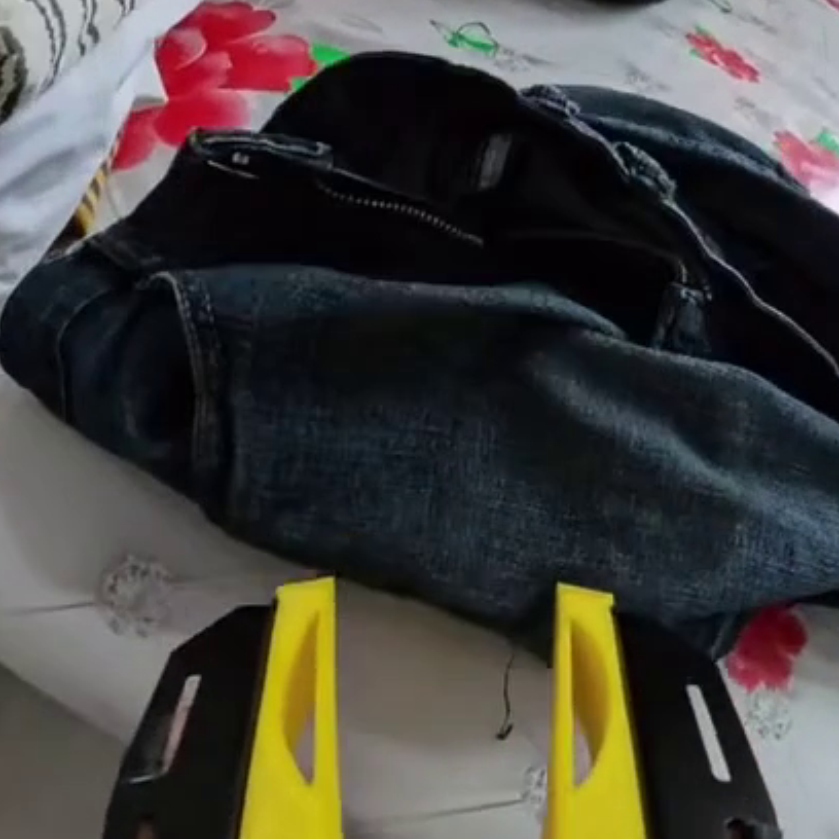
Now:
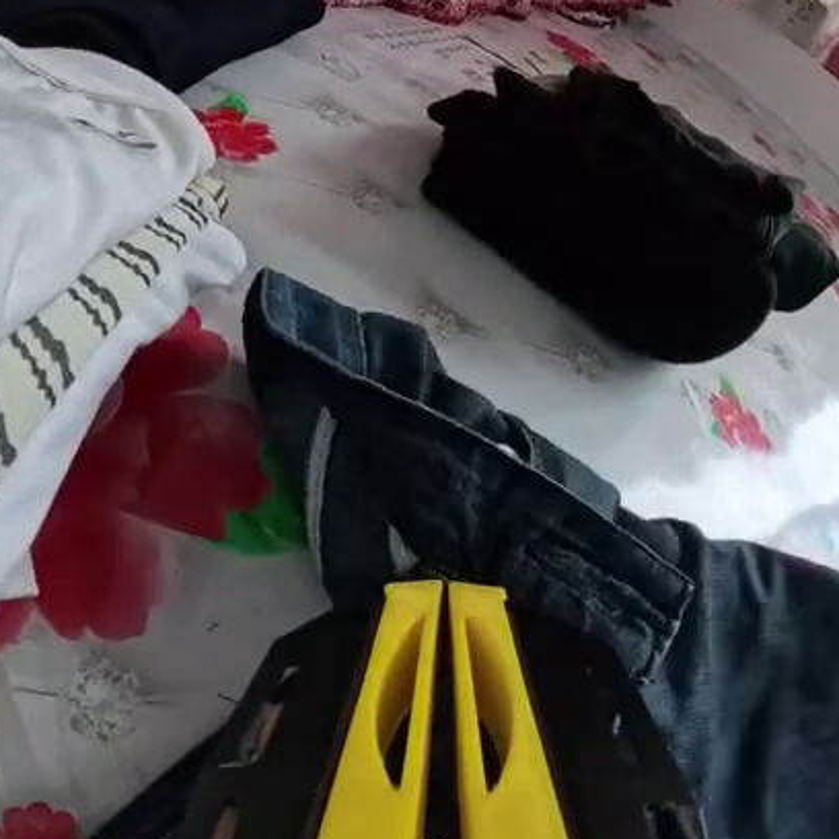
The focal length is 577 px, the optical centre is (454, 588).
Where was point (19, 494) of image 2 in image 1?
[164, 3]
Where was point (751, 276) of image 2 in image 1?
out of view
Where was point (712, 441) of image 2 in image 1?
[690, 57]
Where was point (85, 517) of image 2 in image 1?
[189, 98]
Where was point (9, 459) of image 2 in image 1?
out of view
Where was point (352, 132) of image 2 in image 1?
out of view
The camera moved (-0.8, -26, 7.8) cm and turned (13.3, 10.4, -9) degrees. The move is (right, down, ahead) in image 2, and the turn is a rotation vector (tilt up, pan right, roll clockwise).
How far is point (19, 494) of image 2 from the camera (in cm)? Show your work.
Match in image 1: (164, 3)
Lens distortion: too large to triangulate
Depth by eye ≈ 15.3 cm
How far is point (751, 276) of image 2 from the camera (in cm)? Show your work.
Match in image 1: out of view, so can't triangulate
Depth by eye ≈ 36.5 cm
